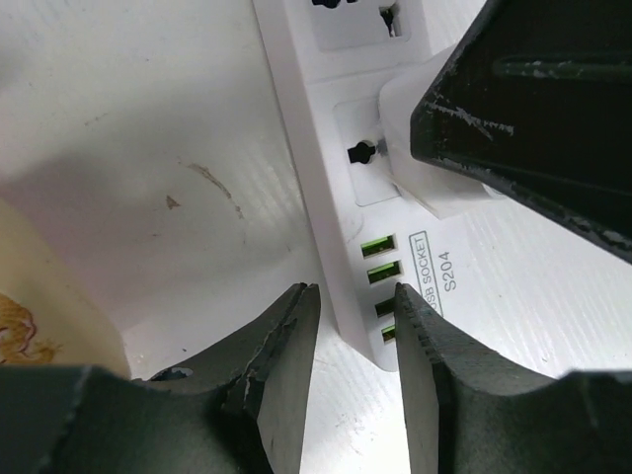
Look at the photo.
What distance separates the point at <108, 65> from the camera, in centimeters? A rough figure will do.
15 cm
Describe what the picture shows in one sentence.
Two dark gripper fingers are near the end of a white power strip with USB sockets on a white surface, with a large black object at the upper right and a cream-coloured object with an orange-brown patch at the left.
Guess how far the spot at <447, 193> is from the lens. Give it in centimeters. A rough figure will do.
12 cm
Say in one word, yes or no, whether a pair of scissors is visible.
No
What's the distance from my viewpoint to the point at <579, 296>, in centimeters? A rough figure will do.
21 cm
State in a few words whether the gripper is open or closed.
Partly open
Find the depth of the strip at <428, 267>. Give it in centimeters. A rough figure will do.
15 cm
